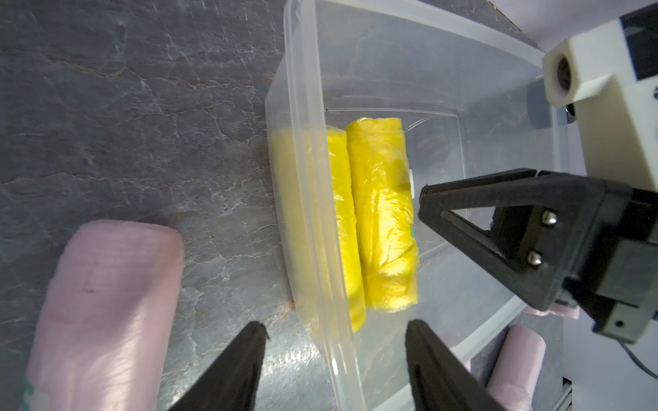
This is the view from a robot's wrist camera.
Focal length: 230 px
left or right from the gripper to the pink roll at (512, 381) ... right
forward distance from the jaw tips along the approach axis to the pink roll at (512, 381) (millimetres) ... 120
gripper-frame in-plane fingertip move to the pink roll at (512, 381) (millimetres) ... right: 258, down: 270
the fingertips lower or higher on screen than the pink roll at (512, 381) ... higher
